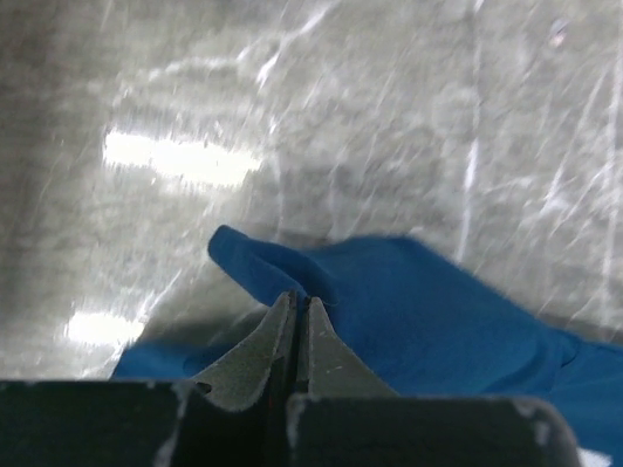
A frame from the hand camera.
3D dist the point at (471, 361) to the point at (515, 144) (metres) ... 0.144
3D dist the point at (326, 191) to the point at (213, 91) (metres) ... 0.090
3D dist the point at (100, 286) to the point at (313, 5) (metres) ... 0.215
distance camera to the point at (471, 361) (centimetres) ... 28.2
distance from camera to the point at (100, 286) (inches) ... 11.2
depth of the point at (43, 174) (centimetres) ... 27.5
